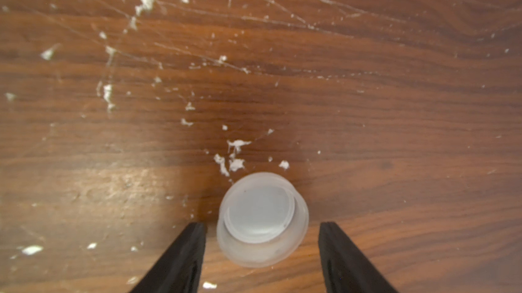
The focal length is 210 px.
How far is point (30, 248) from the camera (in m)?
0.088
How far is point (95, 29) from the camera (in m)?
0.076
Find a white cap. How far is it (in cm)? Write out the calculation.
Location: (262, 225)
Opposite edges: (222, 251), (296, 191)
Apparent span = √((296 - 222)² + (251 - 191)²) = 95 px
Actual span ≈ 4.8 cm
Depth = focal length × actual span / apparent span = 210 × 4.8 / 95 = 10.6 cm
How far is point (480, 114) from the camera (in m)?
0.126
